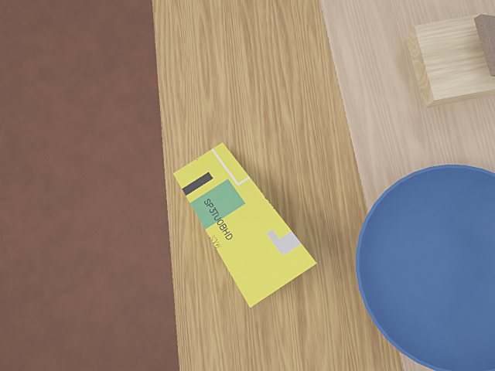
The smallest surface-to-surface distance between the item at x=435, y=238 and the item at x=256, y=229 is 1.7 inches.
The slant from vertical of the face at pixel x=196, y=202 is 54 degrees.
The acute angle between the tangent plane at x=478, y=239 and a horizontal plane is 2 degrees.
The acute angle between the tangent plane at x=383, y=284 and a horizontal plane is 33 degrees.
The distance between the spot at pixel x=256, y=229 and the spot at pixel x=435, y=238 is 7.1 inches.
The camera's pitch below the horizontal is 81 degrees.
